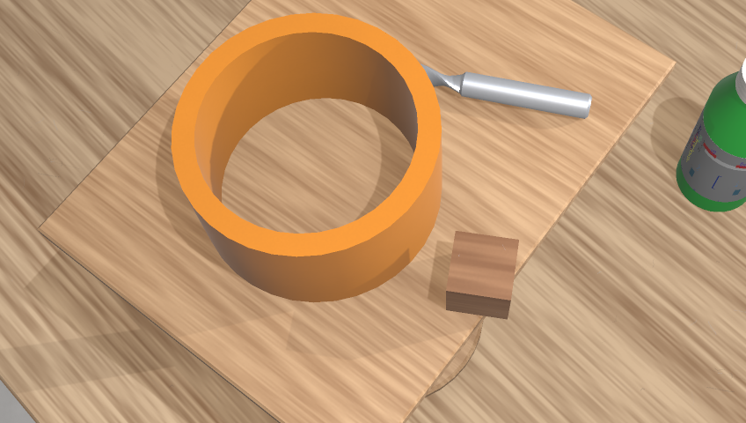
Of the point at x=191, y=358 and the point at x=451, y=276, the one nearer the lens is the point at x=451, y=276.
In this photo, of the point at x=472, y=345 and the point at x=170, y=193, the one closer to the camera is the point at x=170, y=193.
The cube at x=481, y=274 has a depth from the camera of 36.2 centimeters.
Measured from the camera, the point at x=186, y=269 is 39.4 centimeters away.
distance from the cube at x=481, y=274 to the point at x=186, y=269 is roughly 11.1 centimeters
The distance from the camera to the point at x=163, y=333 comes out to 61.2 centimeters.
